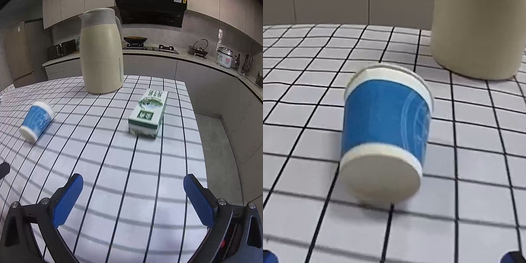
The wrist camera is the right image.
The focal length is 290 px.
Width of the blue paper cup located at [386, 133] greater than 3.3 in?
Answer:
No
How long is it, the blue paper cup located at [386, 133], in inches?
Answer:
4.0 in
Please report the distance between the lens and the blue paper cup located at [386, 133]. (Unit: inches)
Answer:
6.8 in
